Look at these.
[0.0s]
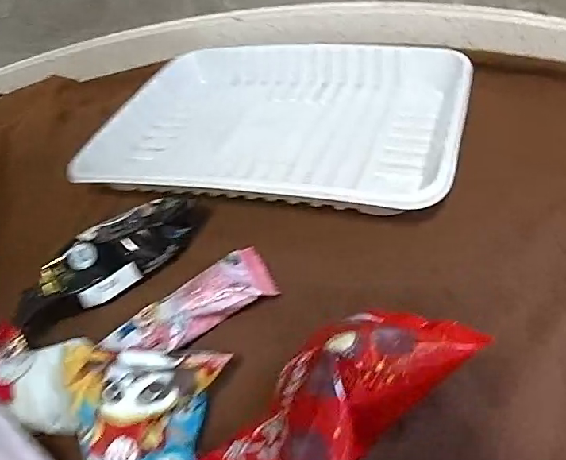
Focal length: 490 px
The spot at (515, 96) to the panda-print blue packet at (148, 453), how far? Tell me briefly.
My estimate is 0.36 meters.
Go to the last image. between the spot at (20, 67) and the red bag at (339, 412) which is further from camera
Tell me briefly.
That would be the spot at (20, 67).
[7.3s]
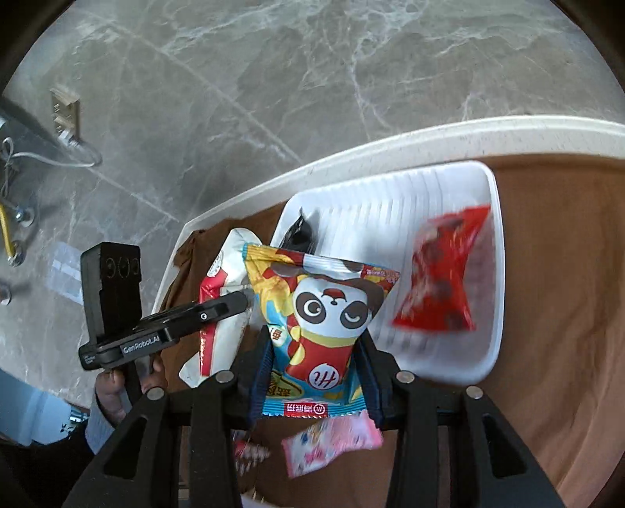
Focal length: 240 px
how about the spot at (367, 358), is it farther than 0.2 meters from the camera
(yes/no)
No.
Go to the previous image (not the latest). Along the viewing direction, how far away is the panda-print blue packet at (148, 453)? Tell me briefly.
It's 0.17 meters away.
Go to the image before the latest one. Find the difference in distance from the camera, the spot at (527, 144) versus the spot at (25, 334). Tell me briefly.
Roughly 0.05 meters farther from the camera.
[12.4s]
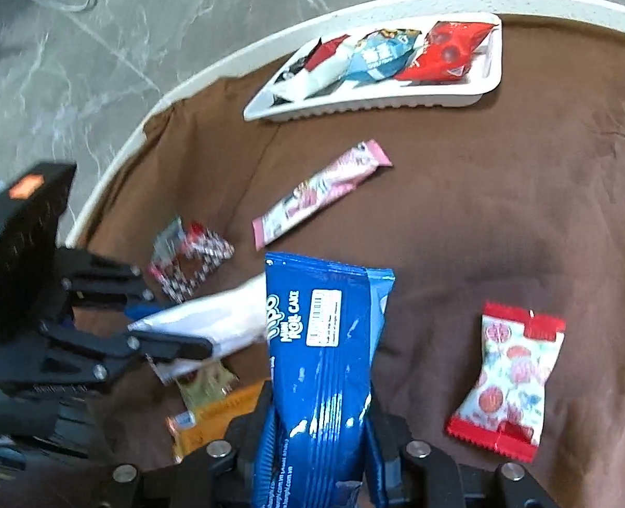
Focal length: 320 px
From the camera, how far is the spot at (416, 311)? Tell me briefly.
0.17 meters.
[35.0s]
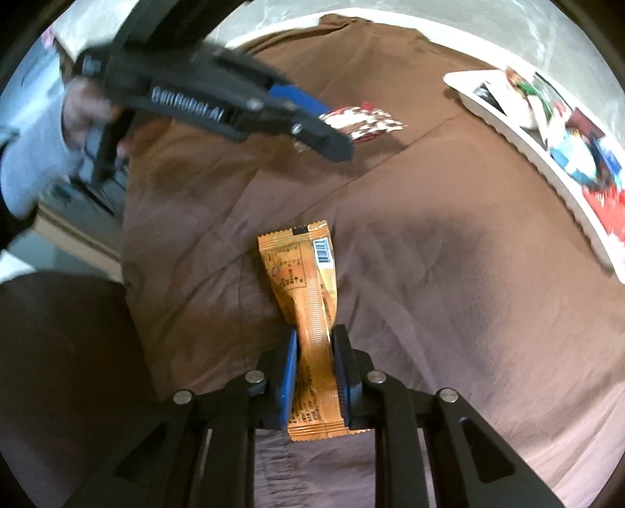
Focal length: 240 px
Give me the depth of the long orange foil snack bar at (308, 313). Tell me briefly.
Around 0.11 meters.
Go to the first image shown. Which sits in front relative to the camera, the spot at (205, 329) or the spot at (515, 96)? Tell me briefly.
The spot at (205, 329) is the nearer one.
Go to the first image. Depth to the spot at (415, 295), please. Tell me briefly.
About 0.24 meters.
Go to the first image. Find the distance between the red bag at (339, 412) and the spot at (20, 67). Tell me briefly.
0.63 meters
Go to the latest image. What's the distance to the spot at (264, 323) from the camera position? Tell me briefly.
Somewhere near 0.14 meters.
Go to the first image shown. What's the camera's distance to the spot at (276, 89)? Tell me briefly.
Approximately 0.43 meters.
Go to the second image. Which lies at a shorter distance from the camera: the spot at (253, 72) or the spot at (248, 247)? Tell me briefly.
The spot at (248, 247), by the look of it.
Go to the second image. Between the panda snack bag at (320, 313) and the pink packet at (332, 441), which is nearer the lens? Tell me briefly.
It's the panda snack bag.
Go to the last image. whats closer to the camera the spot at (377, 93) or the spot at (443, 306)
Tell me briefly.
The spot at (443, 306) is closer.
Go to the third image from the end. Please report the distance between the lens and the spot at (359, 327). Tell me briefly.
It's roughly 0.09 meters from the lens.
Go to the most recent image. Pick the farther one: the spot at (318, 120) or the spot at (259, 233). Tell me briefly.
The spot at (259, 233) is deeper.
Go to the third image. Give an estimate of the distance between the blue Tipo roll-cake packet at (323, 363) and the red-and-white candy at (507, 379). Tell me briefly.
My estimate is 0.09 meters.
